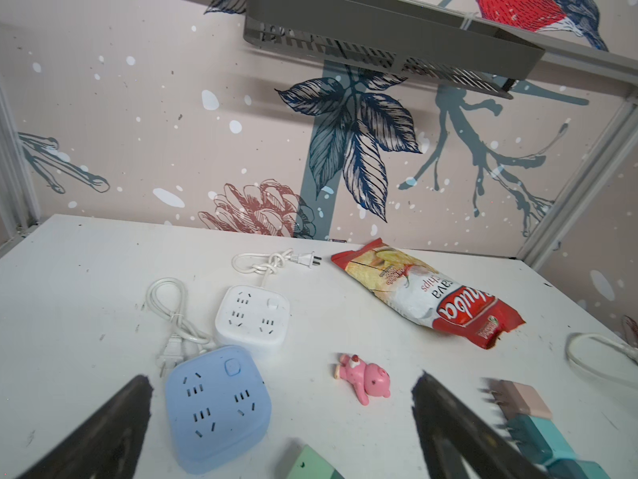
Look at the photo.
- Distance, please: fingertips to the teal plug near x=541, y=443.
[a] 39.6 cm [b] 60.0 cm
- [a] 39.6 cm
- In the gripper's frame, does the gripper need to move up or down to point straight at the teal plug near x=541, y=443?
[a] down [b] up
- [a] down
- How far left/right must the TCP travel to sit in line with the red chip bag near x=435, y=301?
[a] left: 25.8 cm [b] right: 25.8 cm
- [b] right: 25.8 cm
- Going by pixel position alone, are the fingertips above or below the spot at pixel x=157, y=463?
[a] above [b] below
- [a] above
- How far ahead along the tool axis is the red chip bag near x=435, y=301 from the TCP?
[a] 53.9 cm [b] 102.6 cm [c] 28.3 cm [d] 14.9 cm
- [c] 28.3 cm
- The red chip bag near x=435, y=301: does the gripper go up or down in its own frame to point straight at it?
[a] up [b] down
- [b] down
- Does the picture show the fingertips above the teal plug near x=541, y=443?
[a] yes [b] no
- [a] yes
